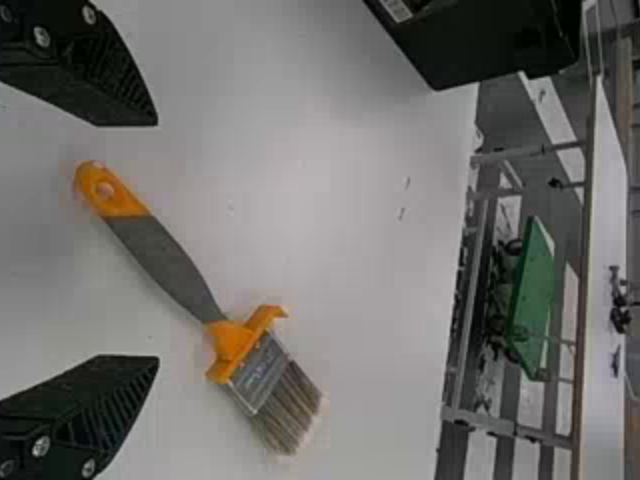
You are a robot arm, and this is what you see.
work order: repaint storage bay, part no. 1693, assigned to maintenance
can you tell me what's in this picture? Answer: a paintbrush lies on a white table between two black gripper fingers, with a black object near the top and a green board off to the right.
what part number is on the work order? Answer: the part number is 1693.
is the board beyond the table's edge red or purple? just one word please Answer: green
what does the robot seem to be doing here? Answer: probably picking up a brush
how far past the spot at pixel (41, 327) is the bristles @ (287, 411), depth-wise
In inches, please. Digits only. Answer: 3.8
